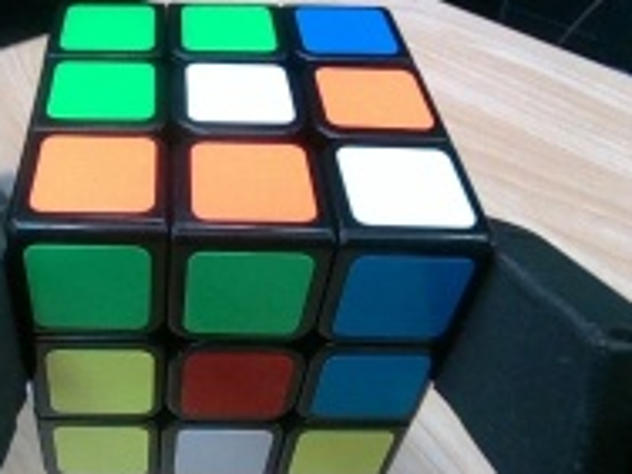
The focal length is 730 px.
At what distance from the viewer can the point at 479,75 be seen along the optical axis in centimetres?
44.1

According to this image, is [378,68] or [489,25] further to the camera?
[489,25]

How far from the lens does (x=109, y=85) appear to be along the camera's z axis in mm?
85

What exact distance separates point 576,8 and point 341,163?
1.667 m

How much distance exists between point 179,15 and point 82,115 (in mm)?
26

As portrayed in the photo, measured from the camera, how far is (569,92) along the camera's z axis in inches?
16.93

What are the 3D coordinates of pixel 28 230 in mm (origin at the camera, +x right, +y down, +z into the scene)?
(-28, -1, 68)

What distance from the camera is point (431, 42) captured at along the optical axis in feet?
1.559

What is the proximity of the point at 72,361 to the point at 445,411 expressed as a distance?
19.8 cm

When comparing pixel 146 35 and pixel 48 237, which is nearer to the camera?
pixel 48 237

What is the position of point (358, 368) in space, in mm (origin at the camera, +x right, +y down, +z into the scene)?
(4, 15, 89)

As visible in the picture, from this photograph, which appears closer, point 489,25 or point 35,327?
point 35,327

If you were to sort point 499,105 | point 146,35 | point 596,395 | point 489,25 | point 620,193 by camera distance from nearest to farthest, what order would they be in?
point 596,395
point 146,35
point 620,193
point 499,105
point 489,25

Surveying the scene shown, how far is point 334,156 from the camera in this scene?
0.082 meters

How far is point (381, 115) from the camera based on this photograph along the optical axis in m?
0.089

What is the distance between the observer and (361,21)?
102 mm

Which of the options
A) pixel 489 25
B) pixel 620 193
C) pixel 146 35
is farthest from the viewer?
pixel 489 25

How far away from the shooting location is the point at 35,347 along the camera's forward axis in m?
0.079

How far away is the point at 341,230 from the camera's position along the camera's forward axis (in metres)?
0.075

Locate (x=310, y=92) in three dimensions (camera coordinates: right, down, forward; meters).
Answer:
(-0.001, -0.017, 0.090)

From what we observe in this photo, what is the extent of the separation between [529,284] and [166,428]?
47 mm

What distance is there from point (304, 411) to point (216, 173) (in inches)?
1.34

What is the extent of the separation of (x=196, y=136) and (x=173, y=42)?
1.9 cm
